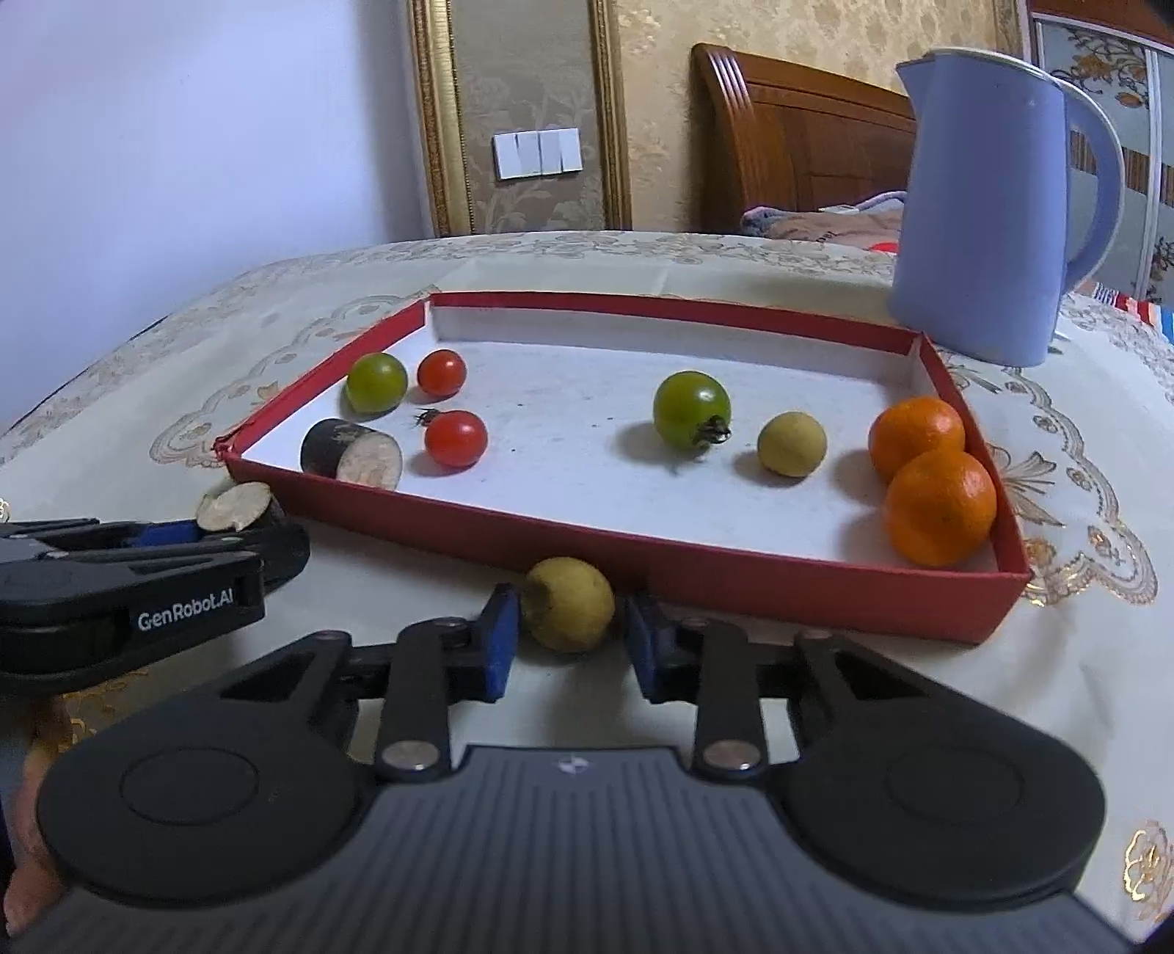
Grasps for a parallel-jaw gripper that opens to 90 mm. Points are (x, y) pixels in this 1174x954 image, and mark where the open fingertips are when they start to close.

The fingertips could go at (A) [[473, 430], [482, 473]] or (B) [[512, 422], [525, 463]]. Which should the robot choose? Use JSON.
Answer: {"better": "A", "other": "misses"}

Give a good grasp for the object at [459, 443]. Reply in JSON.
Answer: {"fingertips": [[419, 486], [498, 424]]}

